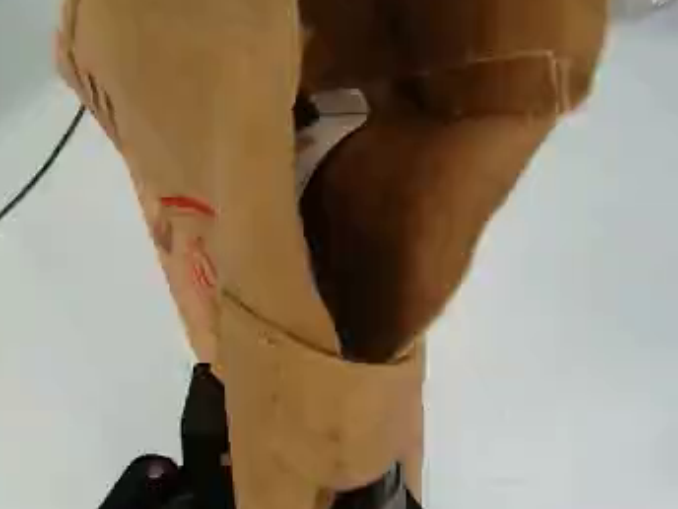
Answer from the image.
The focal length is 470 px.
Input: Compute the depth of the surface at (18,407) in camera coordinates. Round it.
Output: It's about 0.99 meters away.
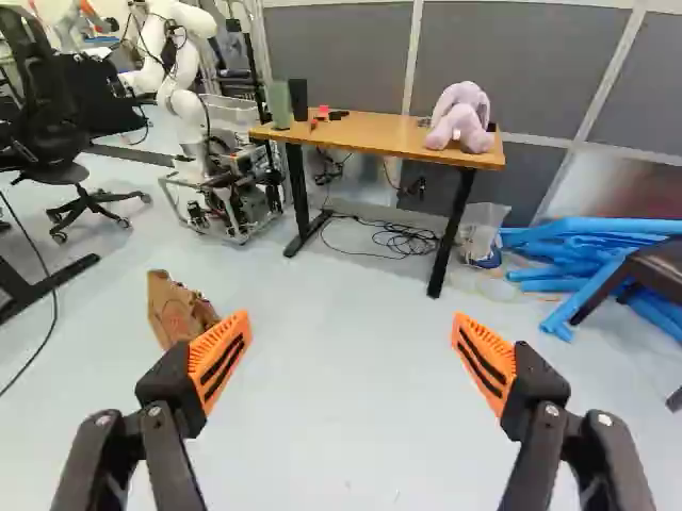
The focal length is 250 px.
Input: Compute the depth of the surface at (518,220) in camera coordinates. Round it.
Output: It's about 1.52 meters away.
